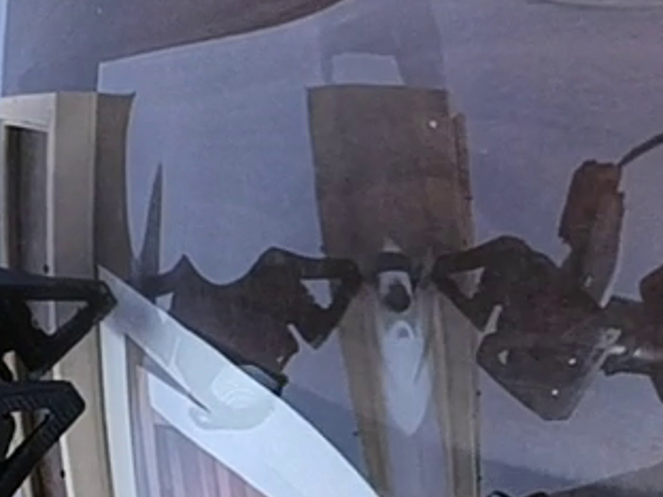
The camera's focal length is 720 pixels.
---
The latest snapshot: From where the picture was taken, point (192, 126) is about 264mm away.
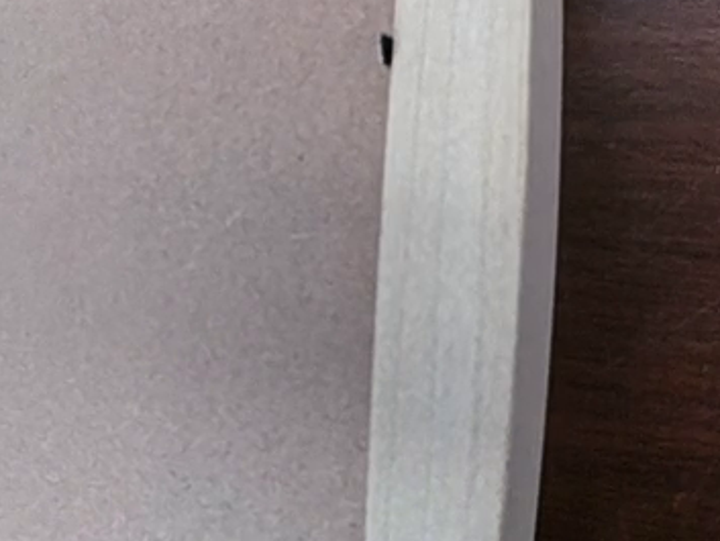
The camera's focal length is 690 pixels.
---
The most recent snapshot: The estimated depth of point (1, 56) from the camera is 155mm.
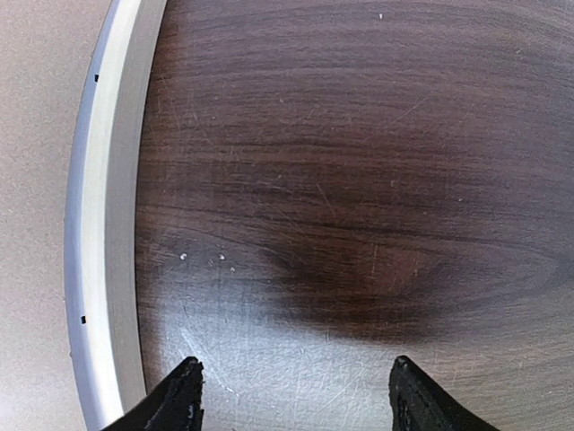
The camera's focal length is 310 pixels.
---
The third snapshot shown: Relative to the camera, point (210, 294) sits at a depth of 146mm.
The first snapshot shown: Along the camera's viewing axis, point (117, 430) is 379mm out.
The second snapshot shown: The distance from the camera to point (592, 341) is 97mm.
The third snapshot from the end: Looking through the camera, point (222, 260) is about 243mm away.
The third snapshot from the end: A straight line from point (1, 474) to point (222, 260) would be 154mm long.
